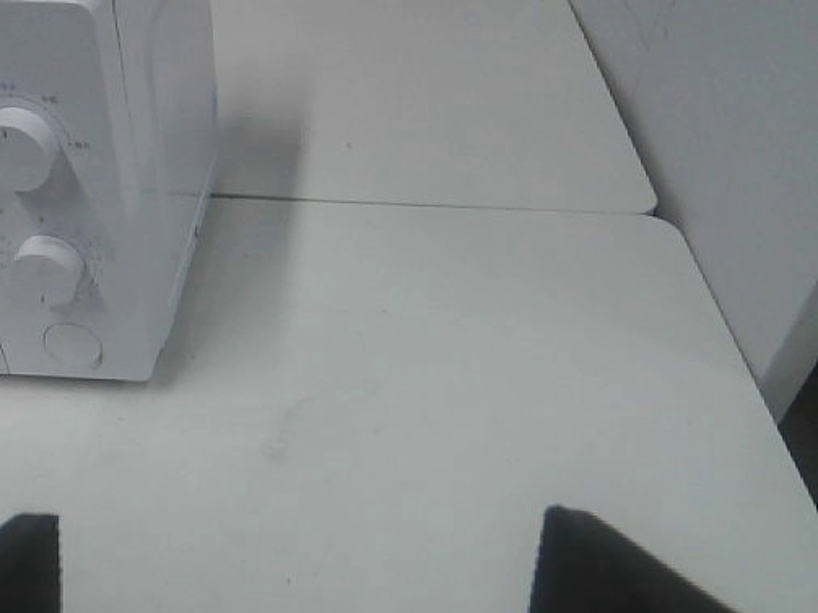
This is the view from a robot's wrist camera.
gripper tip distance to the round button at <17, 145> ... 13 inches
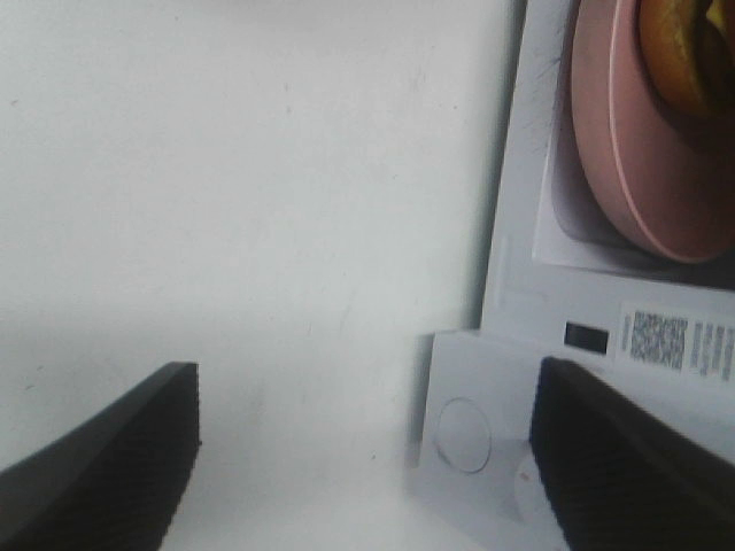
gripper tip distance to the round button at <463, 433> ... 7 inches
